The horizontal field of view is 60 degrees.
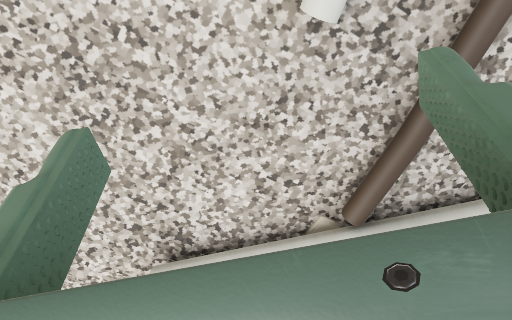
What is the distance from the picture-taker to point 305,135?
1.049 ft

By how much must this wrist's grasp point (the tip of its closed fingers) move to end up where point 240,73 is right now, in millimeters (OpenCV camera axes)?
(-9, -42, 140)

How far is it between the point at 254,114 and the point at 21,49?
0.154 metres

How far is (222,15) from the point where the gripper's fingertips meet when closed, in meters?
0.141

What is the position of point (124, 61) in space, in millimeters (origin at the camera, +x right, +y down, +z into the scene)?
(-84, -63, 286)

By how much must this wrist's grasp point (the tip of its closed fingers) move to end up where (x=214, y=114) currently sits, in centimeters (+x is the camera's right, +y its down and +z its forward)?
(-2.8, -1.6, 15.7)

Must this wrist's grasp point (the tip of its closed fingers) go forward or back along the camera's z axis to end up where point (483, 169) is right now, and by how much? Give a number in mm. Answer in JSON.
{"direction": "back", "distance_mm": 47}

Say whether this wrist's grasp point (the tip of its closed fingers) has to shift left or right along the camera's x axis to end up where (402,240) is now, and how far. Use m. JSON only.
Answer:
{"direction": "right", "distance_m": 0.022}

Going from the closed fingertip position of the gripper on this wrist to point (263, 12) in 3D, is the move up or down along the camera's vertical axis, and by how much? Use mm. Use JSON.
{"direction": "up", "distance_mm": 75}

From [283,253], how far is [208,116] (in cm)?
25.0

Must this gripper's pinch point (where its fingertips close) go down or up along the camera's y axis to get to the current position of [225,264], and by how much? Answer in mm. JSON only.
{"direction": "down", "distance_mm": 31}

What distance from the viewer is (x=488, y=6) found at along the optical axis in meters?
0.256

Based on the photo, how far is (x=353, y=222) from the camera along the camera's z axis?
341 mm

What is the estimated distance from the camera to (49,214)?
121 millimetres

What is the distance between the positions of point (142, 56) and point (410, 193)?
0.741 ft

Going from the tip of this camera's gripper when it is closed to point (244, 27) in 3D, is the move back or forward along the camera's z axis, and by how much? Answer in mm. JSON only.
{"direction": "forward", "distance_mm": 124}

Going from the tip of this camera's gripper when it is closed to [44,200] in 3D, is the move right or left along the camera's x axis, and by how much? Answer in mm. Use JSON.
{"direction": "left", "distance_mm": 56}

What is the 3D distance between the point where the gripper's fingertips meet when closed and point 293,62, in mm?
147

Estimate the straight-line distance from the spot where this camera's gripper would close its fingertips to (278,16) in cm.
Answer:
14.1

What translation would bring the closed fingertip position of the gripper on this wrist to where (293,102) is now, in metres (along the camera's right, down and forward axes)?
(0.027, -0.024, 0.153)
